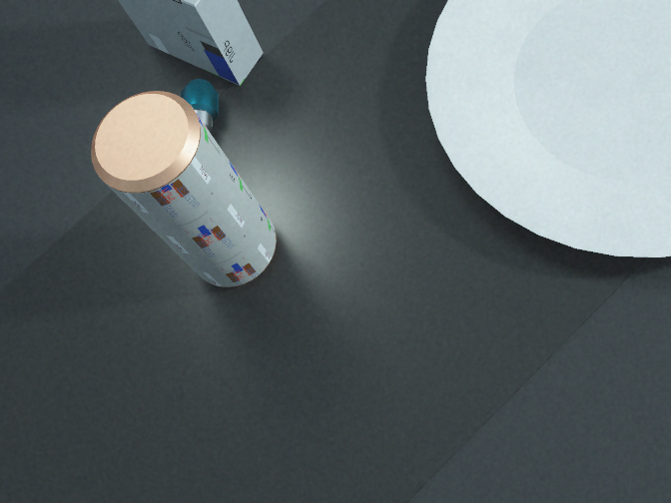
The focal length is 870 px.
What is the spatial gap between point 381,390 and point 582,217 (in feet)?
0.470

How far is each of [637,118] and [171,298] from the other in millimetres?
290

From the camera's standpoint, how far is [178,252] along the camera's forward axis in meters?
0.465

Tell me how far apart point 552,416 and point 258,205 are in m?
0.194

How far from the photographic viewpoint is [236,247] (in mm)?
464

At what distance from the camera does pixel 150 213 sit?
0.411 meters

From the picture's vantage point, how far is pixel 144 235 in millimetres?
534

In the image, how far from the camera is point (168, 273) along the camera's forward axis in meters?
0.521

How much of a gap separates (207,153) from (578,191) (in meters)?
0.207

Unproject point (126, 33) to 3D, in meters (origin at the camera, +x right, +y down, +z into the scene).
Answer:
(-0.144, -0.150, 0.600)

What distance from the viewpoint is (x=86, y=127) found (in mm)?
577

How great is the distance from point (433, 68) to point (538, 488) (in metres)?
0.246

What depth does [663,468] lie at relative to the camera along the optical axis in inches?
16.59

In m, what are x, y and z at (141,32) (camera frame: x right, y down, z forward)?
(-0.128, -0.145, 0.576)

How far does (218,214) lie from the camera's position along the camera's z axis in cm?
43.2

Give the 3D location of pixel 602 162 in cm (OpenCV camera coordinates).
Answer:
(15.0, -5.0, 48.3)

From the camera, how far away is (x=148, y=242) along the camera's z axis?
53.2 cm
